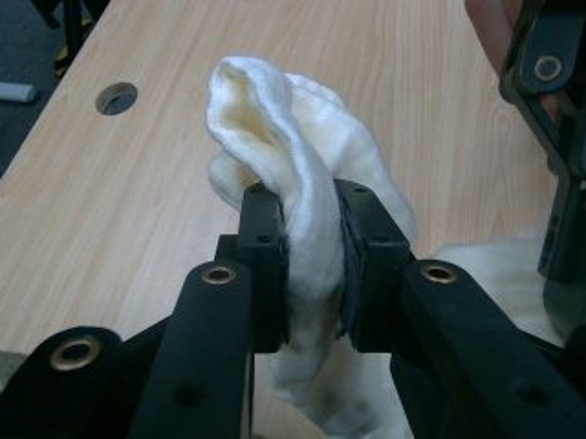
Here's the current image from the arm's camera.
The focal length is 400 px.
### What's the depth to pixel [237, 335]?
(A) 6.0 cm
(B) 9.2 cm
(A)

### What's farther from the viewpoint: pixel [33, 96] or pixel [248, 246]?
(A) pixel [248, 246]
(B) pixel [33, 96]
(B)

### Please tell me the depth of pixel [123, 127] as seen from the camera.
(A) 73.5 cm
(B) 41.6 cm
(B)

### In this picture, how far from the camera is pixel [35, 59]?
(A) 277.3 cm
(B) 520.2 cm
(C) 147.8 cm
(C)

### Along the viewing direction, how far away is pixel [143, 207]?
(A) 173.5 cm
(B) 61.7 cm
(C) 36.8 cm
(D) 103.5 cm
(C)

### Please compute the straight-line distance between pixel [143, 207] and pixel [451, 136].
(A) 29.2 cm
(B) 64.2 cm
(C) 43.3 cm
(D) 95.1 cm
(A)

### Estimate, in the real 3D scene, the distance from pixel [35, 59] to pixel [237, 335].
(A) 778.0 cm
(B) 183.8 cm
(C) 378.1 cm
(B)

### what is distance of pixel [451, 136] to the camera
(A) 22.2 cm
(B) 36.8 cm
(B)

